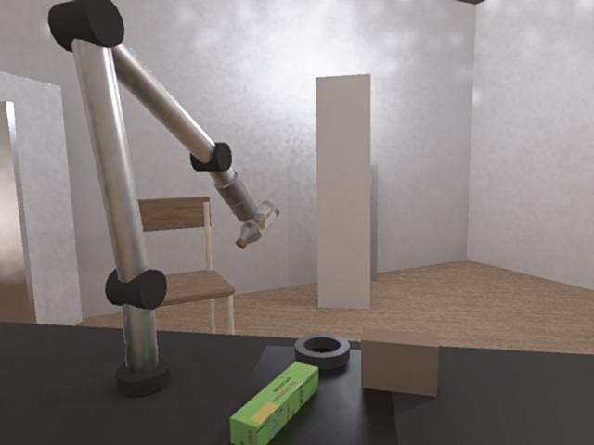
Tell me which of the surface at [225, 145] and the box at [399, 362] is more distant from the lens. surface at [225, 145]
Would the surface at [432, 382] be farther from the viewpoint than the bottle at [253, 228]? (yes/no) No.
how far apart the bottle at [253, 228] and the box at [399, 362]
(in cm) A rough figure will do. 56
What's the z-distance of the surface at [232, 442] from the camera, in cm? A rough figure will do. 58
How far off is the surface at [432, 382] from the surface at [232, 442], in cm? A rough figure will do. 34
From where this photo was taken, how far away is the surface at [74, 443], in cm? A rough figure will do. 59
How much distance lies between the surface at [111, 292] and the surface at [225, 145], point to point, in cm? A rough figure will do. 43
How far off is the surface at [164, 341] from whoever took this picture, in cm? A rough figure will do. 93
